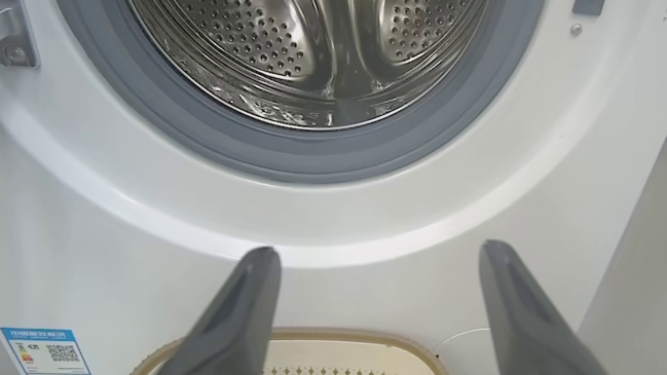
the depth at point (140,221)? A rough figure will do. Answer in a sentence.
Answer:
In this image, the depth of point (140,221) is roughly 0.42 m.
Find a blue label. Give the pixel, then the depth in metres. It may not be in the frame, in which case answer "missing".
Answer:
(50,359), 0.52 m
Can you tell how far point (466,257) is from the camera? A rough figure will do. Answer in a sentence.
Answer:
The estimated depth of point (466,257) from the camera is 0.44 m.
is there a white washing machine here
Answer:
Yes
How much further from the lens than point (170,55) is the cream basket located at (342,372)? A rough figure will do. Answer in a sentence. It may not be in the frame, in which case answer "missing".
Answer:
The extra depth of the cream basket located at (342,372) over point (170,55) is 0.10 m.
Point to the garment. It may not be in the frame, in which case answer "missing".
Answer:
missing
